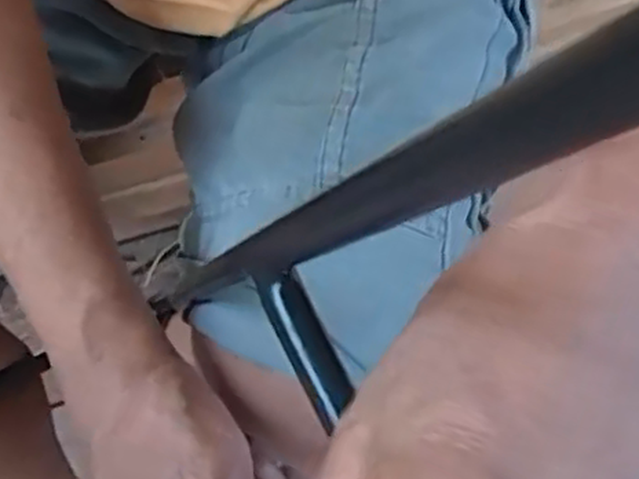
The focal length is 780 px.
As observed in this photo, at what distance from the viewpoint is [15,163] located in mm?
264

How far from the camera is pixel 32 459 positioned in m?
0.465

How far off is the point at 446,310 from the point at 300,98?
0.173m

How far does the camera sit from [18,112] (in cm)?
27.0

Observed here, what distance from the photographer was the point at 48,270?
0.262 meters

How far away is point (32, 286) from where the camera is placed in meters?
0.262

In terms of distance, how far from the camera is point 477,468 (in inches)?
6.09

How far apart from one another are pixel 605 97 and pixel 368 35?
245 millimetres

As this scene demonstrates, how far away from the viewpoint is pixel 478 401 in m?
0.165

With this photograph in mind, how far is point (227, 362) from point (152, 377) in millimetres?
48

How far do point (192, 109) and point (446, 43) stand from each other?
0.400 feet

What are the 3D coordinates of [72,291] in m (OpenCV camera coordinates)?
(-0.087, 0.018, 0.263)

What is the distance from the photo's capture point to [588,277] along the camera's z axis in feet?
0.589

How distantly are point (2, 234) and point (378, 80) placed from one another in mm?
161

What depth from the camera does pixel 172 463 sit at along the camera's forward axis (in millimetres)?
239

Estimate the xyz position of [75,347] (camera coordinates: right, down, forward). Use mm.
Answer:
(-85, 38, 260)

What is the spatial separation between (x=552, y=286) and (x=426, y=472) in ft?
0.163

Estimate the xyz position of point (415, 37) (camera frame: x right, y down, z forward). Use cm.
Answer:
(3.8, -8.5, 33.8)
